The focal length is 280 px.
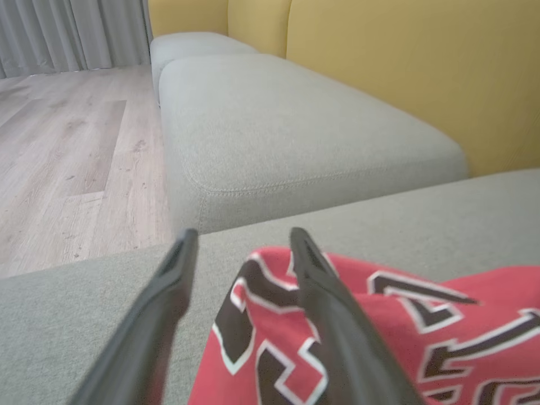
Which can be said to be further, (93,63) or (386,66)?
(93,63)

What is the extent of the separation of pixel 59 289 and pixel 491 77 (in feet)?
2.466

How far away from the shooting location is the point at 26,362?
15.4 cm

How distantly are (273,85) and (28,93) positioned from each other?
2.446 metres

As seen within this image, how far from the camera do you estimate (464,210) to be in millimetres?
321

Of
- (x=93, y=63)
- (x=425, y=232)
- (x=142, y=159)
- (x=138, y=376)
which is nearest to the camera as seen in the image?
(x=138, y=376)

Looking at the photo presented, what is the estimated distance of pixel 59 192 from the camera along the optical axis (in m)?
0.959

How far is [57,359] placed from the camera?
158mm

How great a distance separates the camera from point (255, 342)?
0.379 ft

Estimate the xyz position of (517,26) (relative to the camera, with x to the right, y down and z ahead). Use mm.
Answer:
(428, -305, 499)

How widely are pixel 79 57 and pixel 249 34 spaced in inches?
83.92

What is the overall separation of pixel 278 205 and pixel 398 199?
0.163m

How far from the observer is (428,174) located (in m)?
0.516

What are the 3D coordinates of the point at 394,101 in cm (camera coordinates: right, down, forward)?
(32.8, -26.7, 76.6)

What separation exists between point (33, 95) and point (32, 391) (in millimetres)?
2705

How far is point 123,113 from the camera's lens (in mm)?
1672

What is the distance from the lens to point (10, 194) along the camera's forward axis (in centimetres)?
93.1

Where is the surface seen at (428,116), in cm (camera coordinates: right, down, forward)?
(36.8, -20.1, 67.8)

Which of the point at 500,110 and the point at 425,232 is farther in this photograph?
the point at 500,110

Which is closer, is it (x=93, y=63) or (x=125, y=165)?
(x=125, y=165)

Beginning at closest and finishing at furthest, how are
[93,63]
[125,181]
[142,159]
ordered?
[125,181], [142,159], [93,63]

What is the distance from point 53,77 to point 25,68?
42.8 cm

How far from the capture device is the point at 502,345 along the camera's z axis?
0.395 ft
